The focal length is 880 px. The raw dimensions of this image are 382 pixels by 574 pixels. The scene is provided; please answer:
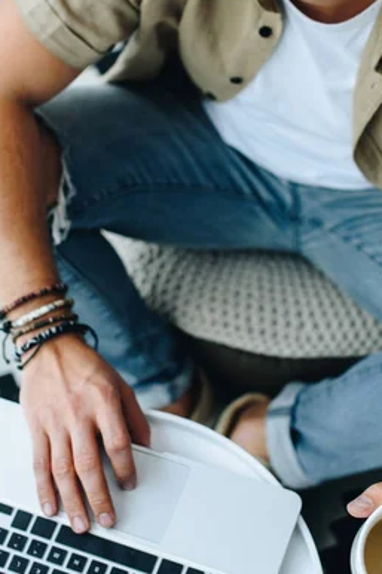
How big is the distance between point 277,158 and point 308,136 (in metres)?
0.08

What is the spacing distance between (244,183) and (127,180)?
187 mm

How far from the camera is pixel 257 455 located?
142 centimetres

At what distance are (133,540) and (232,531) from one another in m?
0.11

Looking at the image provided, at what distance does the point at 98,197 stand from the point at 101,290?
141 millimetres

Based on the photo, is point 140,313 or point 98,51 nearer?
point 98,51

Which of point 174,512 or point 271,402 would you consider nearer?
point 174,512

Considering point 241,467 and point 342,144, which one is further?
point 342,144

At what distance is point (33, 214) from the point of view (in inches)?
46.1

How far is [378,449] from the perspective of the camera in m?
1.31

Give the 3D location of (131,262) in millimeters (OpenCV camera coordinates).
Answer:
(-105, -44, 1568)

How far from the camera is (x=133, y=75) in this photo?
4.43 ft

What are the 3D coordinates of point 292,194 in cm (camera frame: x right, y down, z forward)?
(16, -14, 136)

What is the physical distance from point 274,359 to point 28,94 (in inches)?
24.0

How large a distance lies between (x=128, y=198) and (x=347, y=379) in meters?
0.43

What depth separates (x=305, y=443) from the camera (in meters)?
1.36

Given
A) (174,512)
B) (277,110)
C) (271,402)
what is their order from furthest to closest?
(271,402)
(277,110)
(174,512)

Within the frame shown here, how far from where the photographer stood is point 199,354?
1.58m

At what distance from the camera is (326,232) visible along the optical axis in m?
1.37

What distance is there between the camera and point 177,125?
136 centimetres

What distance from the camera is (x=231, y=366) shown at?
1538 mm

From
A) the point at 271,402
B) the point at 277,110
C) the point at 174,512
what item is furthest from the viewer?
the point at 271,402

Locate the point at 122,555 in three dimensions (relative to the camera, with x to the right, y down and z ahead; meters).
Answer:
(-0.07, 0.29, 1.00)
